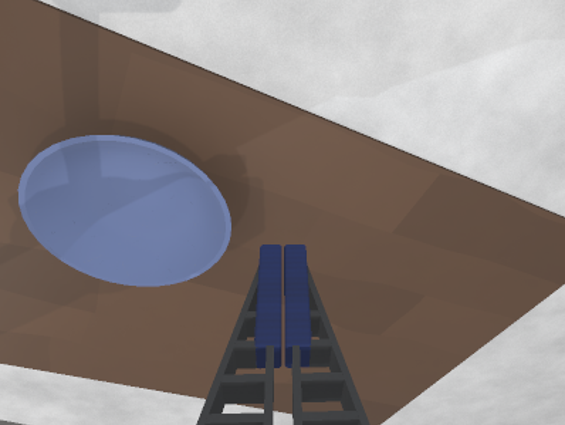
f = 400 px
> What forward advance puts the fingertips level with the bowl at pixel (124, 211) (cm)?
8.0
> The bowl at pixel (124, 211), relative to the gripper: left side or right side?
left
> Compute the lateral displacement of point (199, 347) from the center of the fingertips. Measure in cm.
left 7.4
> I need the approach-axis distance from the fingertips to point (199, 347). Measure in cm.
8.4
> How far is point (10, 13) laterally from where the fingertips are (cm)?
left 11.6
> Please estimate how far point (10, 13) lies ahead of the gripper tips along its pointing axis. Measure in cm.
8.5
